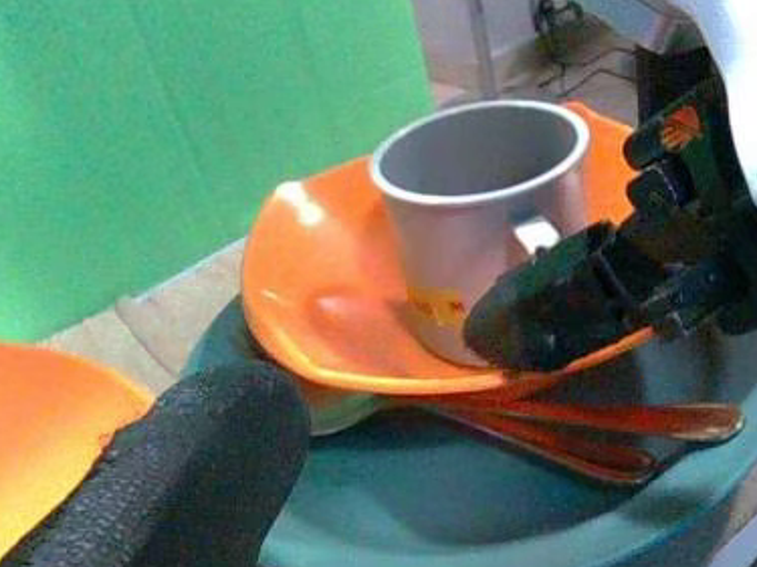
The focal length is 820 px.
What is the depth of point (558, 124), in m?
0.306
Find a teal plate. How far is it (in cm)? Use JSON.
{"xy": [410, 511], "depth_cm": 28.3}
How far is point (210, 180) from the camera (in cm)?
44.5
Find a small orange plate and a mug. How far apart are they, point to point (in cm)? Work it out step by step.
Small orange plate: pixel (323, 295), depth ≈ 32.9 cm
Mug: pixel (507, 160), depth ≈ 32.8 cm
Gap in the image plane ≈ 9.1 cm
Depth gap = 32.9 − 32.8 = 0.1 cm
Straight-line distance = √(gap in the image plane² + depth gap²) = √(9.1² + 0.1²) = 9.1 cm
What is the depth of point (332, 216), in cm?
35.7
